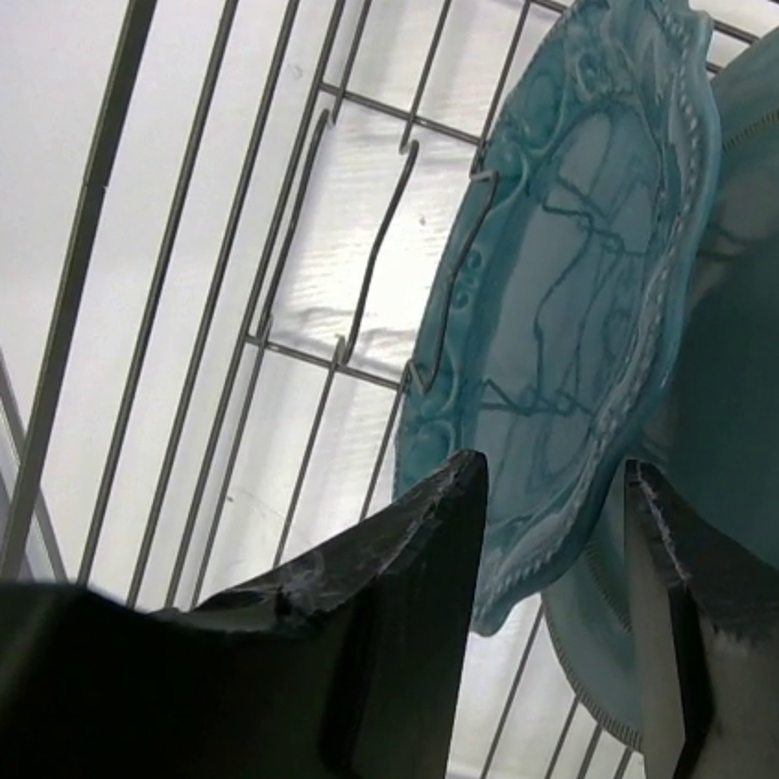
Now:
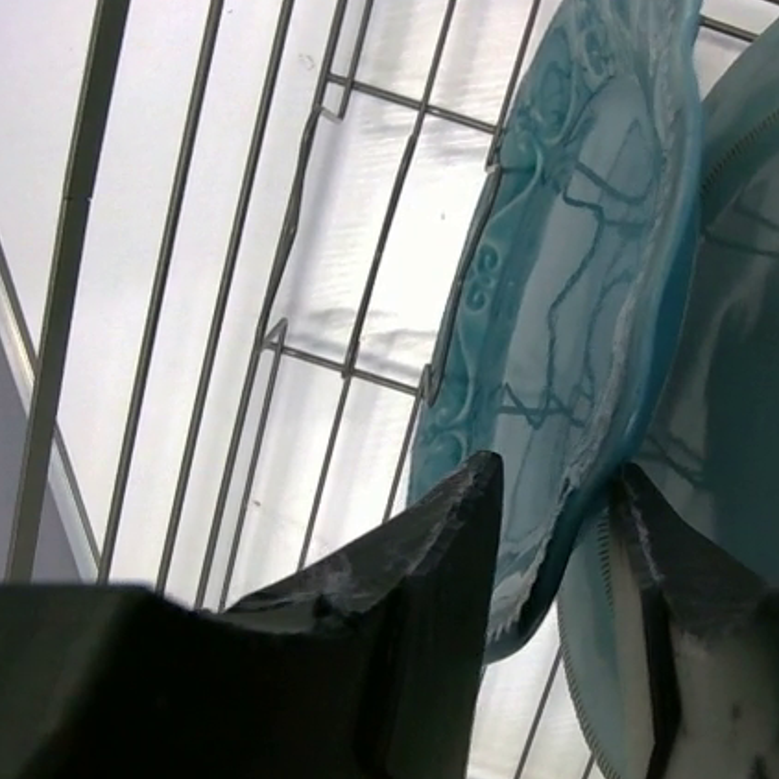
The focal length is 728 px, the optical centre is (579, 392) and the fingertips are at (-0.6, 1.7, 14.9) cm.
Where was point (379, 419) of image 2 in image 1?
[356, 415]
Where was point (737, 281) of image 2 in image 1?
[698, 287]
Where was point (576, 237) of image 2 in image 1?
[558, 243]
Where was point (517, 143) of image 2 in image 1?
[504, 153]
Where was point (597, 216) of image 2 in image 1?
[584, 224]
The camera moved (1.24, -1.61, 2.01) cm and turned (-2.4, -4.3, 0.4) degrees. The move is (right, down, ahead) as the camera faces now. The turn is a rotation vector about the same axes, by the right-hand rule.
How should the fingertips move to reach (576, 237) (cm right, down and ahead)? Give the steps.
Match in image 1: (558, 243)
Lens distortion: small
Without the rotation = (558, 243) rotated by (2.4, 4.3, -0.4) degrees = (612, 211)
Disparity in x = 612 - 576 = 36 px
Pixels from centre = 612 - 579 = 33 px
Depth = (focal length * move right - pixels from centre * move ahead) / disparity = (728 * 1.24 - 33 * 2.01) / 36 = (902.72 - 66.33) / 36 = 836.39 / 36 = 23.2 cm
Right of the camera = (x - centre x) * depth / focal length = (576 - 579) * 23.2 / 728 = -0.1 cm
Down from the camera = (y - centre y) * depth / focal length = (237 - 392) * 23.2 / 728 = -4.9 cm
Offset = (right, down, depth) - fingertips = (-0.1, -4.9, 23.2) - (-0.6, 1.7, 14.9) = (0.5, -6.6, 8.3) cm
Between the fingers? no
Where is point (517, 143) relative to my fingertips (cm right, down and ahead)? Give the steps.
Match in image 1: (504, 153)
Lens distortion: small
Without the rotation = (504, 153) rotated by (2.4, 4.3, -0.4) degrees = (556, 120)
Disparity in x = 556 - 517 = 39 px
Pixels from centre = 556 - 579 = -23 px
Depth = (focal length * move right - pixels from centre * move ahead) / disparity = (728 * 1.24 - (-23) * 2.01) / 39 = (902.72 - (-46.23)) / 39 = 948.95 / 39 = 24.3 cm
Right of the camera = (x - centre x) * depth / focal length = (517 - 579) * 24.3 / 728 = -2.1 cm
Down from the camera = (y - centre y) * depth / focal length = (143 - 392) * 24.3 / 728 = -8.3 cm
Offset = (right, down, depth) - fingertips = (-2.1, -8.3, 24.3) - (-0.6, 1.7, 14.9) = (-1.5, -10.0, 9.4) cm
Between the fingers? no
